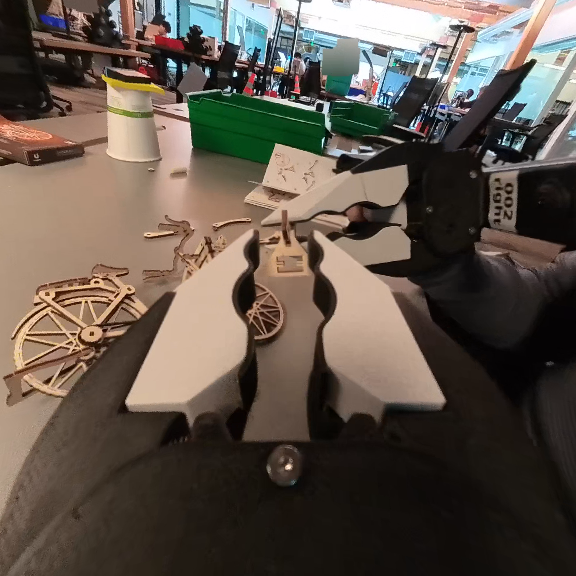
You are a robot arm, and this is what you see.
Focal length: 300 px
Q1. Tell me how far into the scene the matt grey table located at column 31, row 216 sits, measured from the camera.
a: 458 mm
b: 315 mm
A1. b

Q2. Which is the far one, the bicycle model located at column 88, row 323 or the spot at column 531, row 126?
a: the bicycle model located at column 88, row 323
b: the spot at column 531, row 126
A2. b

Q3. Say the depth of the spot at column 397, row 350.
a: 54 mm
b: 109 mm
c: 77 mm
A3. c

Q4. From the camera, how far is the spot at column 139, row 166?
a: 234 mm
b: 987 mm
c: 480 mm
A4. c

